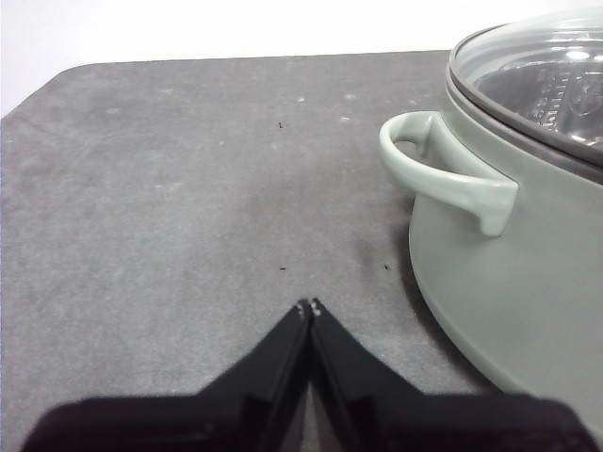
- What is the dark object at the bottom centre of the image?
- The robot's gripper
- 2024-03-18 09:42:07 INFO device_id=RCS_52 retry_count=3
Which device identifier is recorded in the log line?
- RCS_52
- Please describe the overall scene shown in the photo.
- A grey tabletop fills most of the view, with a plain white background behind it. A large pale grey-green vessel with a handle and a transparent lid stands on it, partly out of frame. Dark gripper fingers are visible in the foreground.
- How far off is the point at column 156, row 121 from the steamer seen at column 509, row 283?
- 0.449 m.
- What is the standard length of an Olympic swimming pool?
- An Olympic swimming pool is 50 metres long.
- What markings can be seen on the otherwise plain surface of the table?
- A few small dark specks
